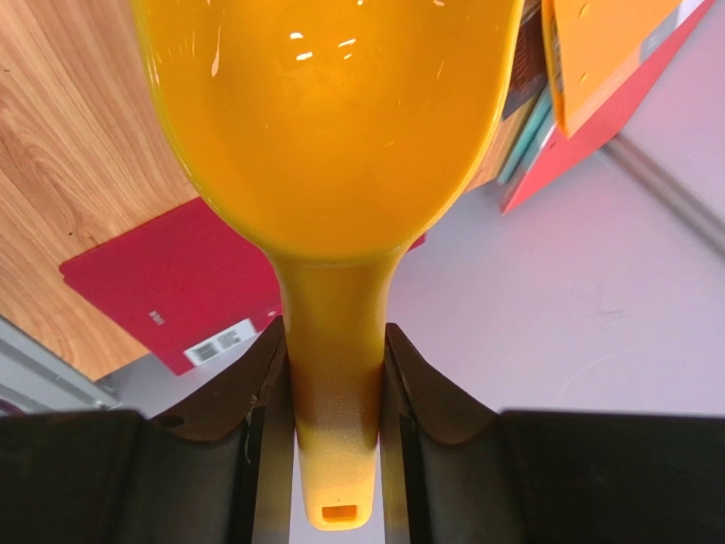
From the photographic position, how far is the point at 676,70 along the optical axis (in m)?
0.61

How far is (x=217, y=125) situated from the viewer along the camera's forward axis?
0.08 meters

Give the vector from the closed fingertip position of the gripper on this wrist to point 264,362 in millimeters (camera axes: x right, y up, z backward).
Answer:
(-13, -2, 47)

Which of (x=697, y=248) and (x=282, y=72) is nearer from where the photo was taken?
(x=282, y=72)

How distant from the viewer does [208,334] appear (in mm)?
477

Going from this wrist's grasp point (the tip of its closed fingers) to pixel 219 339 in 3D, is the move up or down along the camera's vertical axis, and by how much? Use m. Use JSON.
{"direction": "down", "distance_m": 0.053}

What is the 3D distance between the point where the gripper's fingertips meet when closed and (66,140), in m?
0.18

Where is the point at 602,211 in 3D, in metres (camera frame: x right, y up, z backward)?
(0.321, 0.082, -0.666)

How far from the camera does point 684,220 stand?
0.66 meters

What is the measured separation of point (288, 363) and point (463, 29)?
72 millimetres

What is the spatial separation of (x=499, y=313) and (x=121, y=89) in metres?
0.47

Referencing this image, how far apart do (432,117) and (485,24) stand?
0.02 metres

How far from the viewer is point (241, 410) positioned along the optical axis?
0.251 ft

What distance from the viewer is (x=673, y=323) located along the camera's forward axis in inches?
23.02

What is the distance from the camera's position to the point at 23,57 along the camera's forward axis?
195 mm

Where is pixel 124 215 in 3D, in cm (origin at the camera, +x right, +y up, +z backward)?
(-15.0, 3.5, -29.8)

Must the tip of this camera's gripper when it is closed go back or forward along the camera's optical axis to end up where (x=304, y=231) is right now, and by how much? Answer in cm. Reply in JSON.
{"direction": "back", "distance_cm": 6.3}

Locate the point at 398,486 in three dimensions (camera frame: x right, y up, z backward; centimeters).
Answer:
(0.6, -3.6, -8.1)

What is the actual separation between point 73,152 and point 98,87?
0.131ft

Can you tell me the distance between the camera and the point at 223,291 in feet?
1.42

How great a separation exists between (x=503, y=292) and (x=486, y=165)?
15.3 cm

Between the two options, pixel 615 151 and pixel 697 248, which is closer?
pixel 697 248

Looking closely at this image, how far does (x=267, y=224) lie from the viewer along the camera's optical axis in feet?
0.28

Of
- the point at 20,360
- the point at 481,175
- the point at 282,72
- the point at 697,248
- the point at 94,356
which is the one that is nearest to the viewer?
the point at 282,72

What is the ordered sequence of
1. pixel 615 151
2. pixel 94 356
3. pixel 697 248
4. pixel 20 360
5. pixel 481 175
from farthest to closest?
pixel 615 151, pixel 697 248, pixel 481 175, pixel 94 356, pixel 20 360

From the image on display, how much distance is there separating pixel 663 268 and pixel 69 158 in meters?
0.65

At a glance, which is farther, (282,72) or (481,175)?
(481,175)
